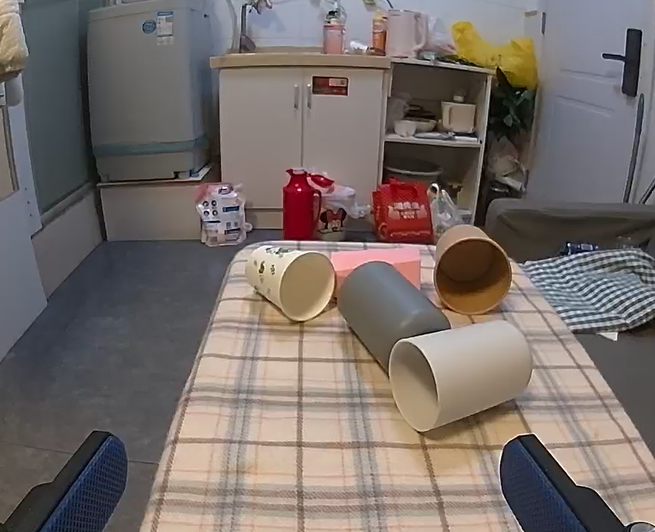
What's the camera's distance to pixel (386, 122)?
A. 1.28 metres
B. 0.81 metres
C. 2.02 metres
C. 2.02 metres

For this image, is pixel (317, 154) less than 4 metres away from the camera?
A. No
B. Yes
B. Yes

How far is pixel (403, 507) to pixel (284, 37)?
A. 0.68 metres
B. 2.25 metres
C. 0.37 metres
D. 1.23 metres
B. 2.25 metres

How far away from the viewer does pixel (403, 507) sit?
A. 0.38 metres
B. 0.27 metres
B. 0.27 metres

Work out how far pixel (187, 162) is from pixel (386, 122).
A. 0.90 metres
B. 0.12 metres
C. 0.46 metres
D. 0.23 metres
A. 0.90 metres

Please report the distance between the lens and pixel (457, 101).
A. 4.45 metres
B. 0.43 metres
C. 2.04 metres
D. 0.94 metres
C. 2.04 metres

Compute the depth of pixel (365, 355) in camera coordinates.
A. 0.77 metres
B. 0.42 metres
B. 0.42 metres

How far away does pixel (284, 37) sit from the point where this was shot?
A. 2.08 metres
B. 1.02 metres
A. 2.08 metres

